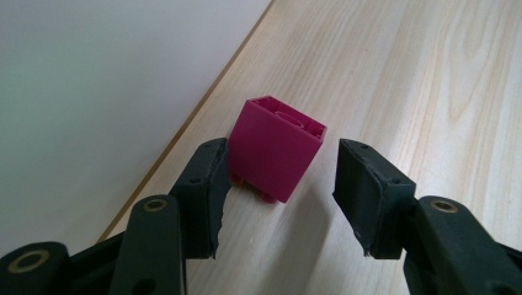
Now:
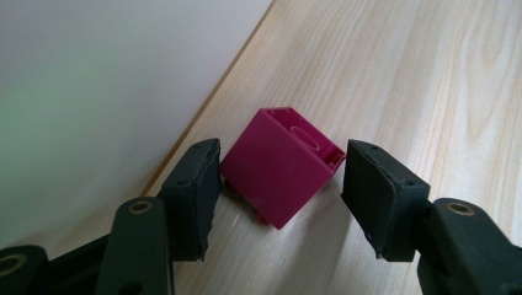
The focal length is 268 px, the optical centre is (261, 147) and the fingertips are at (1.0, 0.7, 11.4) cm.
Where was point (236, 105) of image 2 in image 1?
[241, 88]
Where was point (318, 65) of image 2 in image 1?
[315, 55]
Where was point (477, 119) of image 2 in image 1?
[457, 104]
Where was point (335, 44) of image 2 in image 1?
[331, 36]
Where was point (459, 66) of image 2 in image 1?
[443, 57]
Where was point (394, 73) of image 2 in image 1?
[384, 62]
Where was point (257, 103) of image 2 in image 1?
[260, 87]
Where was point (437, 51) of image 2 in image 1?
[423, 43]
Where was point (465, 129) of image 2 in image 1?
[447, 113]
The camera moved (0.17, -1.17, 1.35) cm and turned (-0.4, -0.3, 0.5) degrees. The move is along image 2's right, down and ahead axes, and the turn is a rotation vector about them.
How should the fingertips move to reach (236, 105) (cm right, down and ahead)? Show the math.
Match in image 1: (241, 88)
Lens distortion: small
Corrected for the turn = (241, 88) rotated by (0.4, 0.3, -0.5) degrees = (242, 86)
Parallax in y = 86 - 105 = -19 px
Pixels from centre = 86 - 147 = -61 px
Depth = (focal length × move down - pixels from centre × move ahead) / parallax = (268 × (-1.17) - (-61) × 1.35) / (-19) = (-313.56 - (-82.35)) / (-19) = -231.21 / (-19) = 12.2 cm
Right of the camera = (x - centre x) × depth / focal length = (236 - 261) × 12.2 / 268 = -1.1 cm
Down from the camera = (y - centre y) × depth / focal length = (105 - 147) × 12.2 / 268 = -1.9 cm
From the fingertips = (right, down, depth) - fingertips = (-1.1, -1.9, 12.2) - (1.0, 0.7, 11.4) = (-2.1, -2.6, 0.8) cm
Is that point where the fingertips would close? no
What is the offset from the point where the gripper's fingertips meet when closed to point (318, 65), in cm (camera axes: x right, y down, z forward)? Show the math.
Match in image 1: (315, 55)
Lens distortion: small
Corrected for the turn = (315, 55) rotated by (0.4, 0.3, -0.5) degrees = (316, 52)
Parallax in y = 52 - 65 = -13 px
Pixels from centre = 52 - 147 = -95 px
Depth = (focal length × move down - pixels from centre × move ahead) / parallax = (268 × (-1.17) - (-95) × 1.35) / (-13) = (-313.56 - (-128.25)) / (-13) = -185.31 / (-13) = 14.3 cm
Right of the camera = (x - centre x) × depth / focal length = (318 - 261) × 14.3 / 268 = 3.0 cm
Down from the camera = (y - centre y) × depth / focal length = (65 - 147) × 14.3 / 268 = -4.4 cm
From the fingertips = (right, down, depth) - fingertips = (3.0, -4.4, 14.3) - (1.0, 0.7, 11.4) = (2.0, -5.1, 2.9) cm
Is that point where the fingertips would close? no
